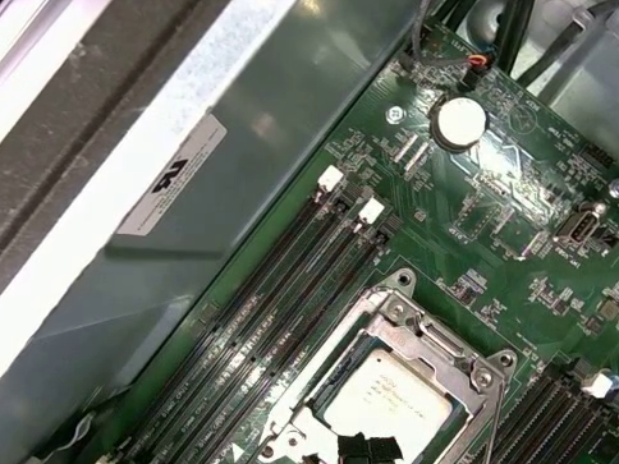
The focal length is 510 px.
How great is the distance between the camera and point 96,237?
0.069m

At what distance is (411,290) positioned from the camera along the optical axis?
21.1cm

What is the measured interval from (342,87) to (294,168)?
0.131 ft

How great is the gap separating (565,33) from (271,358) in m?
0.198

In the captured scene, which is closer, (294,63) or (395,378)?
(294,63)

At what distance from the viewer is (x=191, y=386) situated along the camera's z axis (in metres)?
0.214

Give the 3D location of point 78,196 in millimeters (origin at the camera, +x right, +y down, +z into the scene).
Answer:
(-30, -5, 69)

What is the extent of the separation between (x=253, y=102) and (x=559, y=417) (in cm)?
18.1

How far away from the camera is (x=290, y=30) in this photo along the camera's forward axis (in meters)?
0.109

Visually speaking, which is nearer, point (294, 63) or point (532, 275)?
point (294, 63)

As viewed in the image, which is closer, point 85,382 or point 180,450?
point 85,382

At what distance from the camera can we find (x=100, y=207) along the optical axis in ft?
0.225

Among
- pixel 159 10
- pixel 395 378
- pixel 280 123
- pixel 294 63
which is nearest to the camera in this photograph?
pixel 159 10

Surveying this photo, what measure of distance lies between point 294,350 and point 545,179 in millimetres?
129

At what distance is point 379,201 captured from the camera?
0.659 feet

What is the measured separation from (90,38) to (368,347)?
0.545ft

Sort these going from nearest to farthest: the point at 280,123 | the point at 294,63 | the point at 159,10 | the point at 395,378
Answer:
the point at 159,10
the point at 294,63
the point at 280,123
the point at 395,378

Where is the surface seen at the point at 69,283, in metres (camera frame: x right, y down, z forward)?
(-0.032, 0.007, 0.069)

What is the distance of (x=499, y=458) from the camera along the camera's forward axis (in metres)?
0.205

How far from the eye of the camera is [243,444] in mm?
213

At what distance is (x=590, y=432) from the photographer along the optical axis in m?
0.201

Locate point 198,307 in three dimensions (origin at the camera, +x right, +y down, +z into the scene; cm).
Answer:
(-4.7, 3.2, 21.6)

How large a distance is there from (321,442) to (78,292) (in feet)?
0.446
